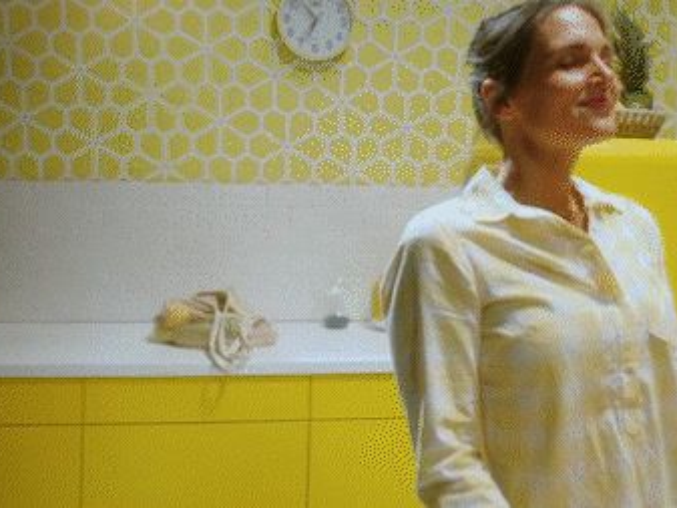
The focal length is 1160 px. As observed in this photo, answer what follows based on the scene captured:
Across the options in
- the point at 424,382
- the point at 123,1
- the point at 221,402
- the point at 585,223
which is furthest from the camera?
the point at 123,1

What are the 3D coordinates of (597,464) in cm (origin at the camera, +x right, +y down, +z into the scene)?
(29, 23, 127)

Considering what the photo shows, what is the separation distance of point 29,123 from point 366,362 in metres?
1.32

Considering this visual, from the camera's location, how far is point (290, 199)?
12.0ft

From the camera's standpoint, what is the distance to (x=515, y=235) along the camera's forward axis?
1273 mm

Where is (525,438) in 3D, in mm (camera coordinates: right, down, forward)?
(202, 200, 1245)

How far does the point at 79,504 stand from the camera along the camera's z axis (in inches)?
116

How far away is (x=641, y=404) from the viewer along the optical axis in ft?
4.30

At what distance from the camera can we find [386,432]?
3015 mm

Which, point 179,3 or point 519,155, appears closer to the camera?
point 519,155

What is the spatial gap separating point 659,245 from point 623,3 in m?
2.49

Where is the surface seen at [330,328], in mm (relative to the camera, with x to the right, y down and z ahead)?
(-23, 225, 3516)

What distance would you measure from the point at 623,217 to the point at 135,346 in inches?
78.1

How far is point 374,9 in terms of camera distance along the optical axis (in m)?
3.65

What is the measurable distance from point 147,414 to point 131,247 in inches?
31.9

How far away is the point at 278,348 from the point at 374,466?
16.4 inches

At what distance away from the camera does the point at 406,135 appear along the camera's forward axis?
146 inches

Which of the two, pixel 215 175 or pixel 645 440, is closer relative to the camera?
pixel 645 440

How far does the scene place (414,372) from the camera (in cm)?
120

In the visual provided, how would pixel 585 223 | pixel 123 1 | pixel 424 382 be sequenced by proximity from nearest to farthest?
pixel 424 382
pixel 585 223
pixel 123 1

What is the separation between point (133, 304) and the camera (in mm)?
3621

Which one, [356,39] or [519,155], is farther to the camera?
[356,39]

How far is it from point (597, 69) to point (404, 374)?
1.35 feet
